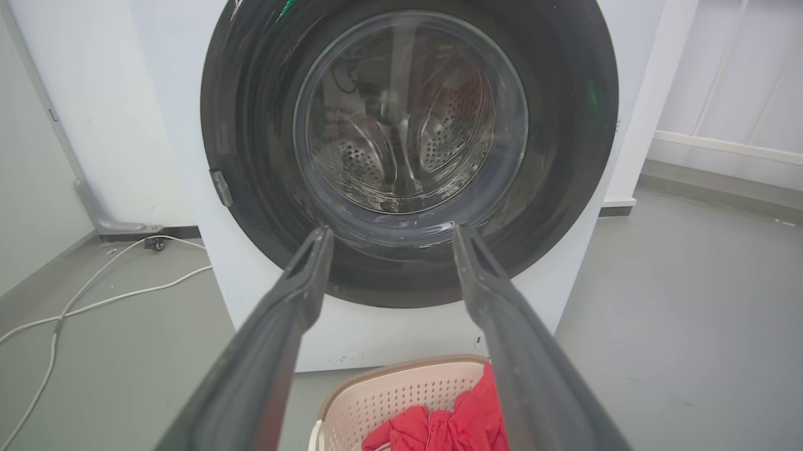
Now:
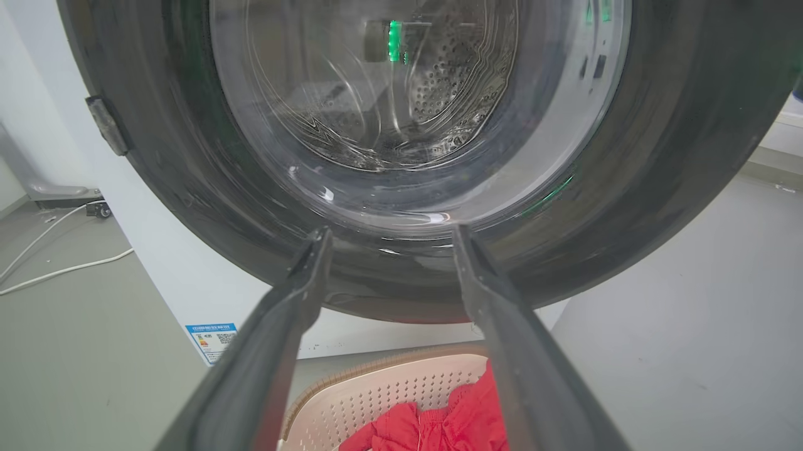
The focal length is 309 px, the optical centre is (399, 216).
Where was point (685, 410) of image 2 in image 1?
[671, 424]
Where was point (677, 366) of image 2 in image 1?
[666, 386]
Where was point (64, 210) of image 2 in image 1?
[123, 243]
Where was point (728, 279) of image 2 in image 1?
[720, 308]
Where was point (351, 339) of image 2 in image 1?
[372, 352]
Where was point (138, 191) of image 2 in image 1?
[226, 229]
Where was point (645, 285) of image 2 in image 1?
[639, 313]
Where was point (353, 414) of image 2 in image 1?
[374, 413]
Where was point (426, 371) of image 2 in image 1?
[434, 377]
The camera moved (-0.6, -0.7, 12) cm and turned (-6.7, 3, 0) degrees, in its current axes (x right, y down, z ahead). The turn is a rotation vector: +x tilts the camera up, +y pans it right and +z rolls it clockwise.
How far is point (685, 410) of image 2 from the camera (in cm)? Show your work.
Same point in image 1: (671, 424)
Lens distortion: too large to triangulate
Estimated depth ≈ 48.8 cm
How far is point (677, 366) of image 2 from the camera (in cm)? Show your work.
Same point in image 1: (666, 386)
Lens distortion: too large to triangulate
Estimated depth ≈ 55.3 cm
